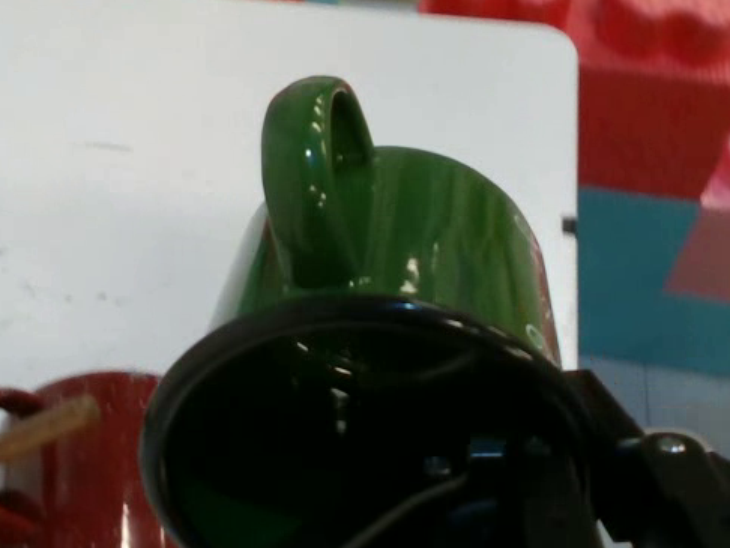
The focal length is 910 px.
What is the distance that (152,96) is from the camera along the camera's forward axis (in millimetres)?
615

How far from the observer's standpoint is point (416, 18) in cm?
66.1

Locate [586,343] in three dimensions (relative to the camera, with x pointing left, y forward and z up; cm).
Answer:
(-26.4, 107.4, -8.2)

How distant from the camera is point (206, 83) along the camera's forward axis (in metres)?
0.62

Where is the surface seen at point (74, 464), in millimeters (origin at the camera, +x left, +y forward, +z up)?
(102, 327, -67)

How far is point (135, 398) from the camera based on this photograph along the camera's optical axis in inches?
13.56

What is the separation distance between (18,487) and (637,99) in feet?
2.03

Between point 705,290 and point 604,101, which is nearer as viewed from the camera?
point 604,101

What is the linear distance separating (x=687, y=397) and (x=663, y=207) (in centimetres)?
29.9

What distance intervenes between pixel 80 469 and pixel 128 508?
1.00 inches

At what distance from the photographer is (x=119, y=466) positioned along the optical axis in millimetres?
325

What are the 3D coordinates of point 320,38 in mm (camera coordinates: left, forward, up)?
(32, 650, 169)

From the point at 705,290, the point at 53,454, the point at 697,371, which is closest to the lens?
the point at 53,454

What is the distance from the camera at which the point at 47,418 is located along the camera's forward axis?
280 mm

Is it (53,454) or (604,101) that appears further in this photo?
(604,101)

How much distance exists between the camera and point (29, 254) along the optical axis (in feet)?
1.76

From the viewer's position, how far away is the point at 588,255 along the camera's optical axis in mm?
947

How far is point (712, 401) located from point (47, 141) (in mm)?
803

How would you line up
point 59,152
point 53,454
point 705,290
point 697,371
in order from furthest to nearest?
point 697,371
point 705,290
point 59,152
point 53,454

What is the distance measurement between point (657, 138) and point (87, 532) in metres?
0.65

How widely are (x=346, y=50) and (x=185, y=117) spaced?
0.12 metres

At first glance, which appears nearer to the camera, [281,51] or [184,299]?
[184,299]

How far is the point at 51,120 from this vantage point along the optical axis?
602 millimetres
